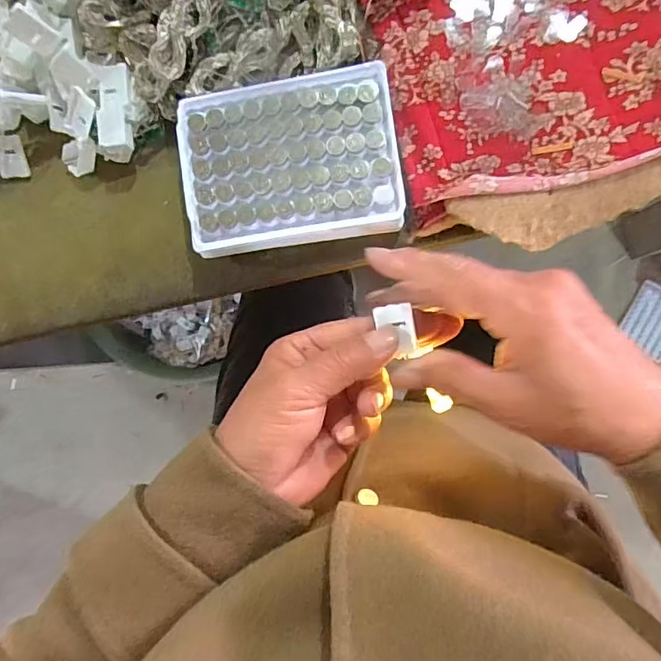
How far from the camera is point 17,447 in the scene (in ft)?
3.57

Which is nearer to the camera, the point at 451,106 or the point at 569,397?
the point at 569,397

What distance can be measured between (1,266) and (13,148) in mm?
79

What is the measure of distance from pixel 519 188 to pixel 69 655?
1.092ft

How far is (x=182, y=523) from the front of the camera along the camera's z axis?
0.25m

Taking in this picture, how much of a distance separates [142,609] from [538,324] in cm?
21.8

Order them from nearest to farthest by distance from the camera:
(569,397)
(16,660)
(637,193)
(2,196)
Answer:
1. (569,397)
2. (16,660)
3. (637,193)
4. (2,196)

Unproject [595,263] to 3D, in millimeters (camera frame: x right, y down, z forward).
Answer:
(525, -132, 1018)

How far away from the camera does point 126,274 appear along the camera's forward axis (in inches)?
13.26

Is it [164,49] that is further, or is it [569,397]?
[164,49]

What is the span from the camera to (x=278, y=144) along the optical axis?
30.4 centimetres

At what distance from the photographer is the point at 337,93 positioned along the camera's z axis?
0.30 m

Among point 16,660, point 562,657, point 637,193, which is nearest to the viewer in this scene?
point 562,657

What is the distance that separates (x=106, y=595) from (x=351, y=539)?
0.398 ft

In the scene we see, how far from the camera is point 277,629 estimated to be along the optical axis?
22.1cm

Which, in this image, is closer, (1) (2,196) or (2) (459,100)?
(2) (459,100)

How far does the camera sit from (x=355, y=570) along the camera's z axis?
0.21m

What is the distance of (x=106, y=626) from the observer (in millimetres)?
235

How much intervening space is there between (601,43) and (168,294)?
30.1cm

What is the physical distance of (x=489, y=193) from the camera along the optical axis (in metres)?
0.29

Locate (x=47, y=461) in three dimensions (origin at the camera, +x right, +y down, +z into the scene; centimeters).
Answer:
(-59.3, 27.4, 107.4)

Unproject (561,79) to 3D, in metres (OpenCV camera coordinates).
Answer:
(0.135, -0.146, 0.299)

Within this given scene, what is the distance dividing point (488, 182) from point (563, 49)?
9.2 centimetres
